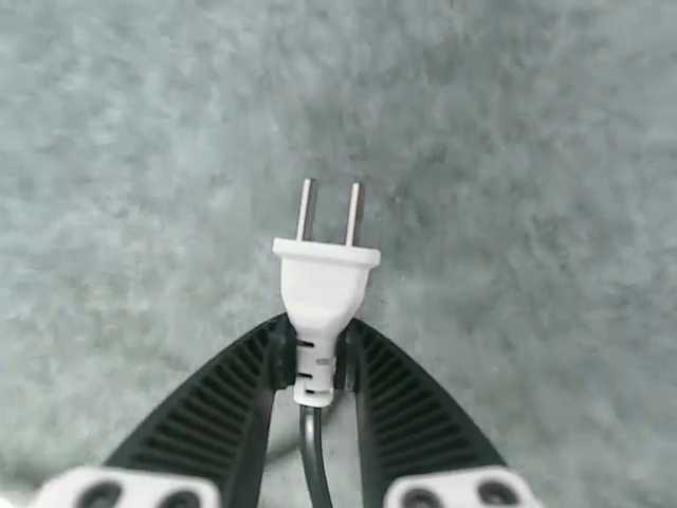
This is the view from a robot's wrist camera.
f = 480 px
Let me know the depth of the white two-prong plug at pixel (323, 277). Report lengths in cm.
The estimated depth of the white two-prong plug at pixel (323, 277) from the camera is 11.5 centimetres.
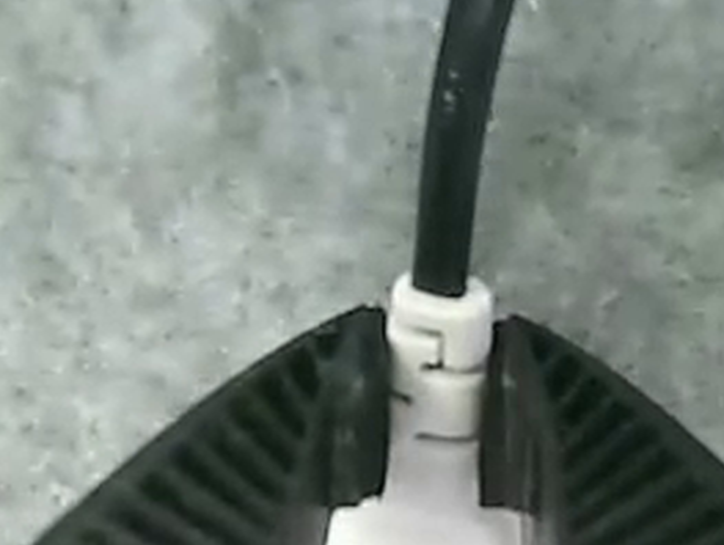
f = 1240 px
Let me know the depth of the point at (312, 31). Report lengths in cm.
The estimated depth of the point at (312, 31) from the camera is 12.7 centimetres.
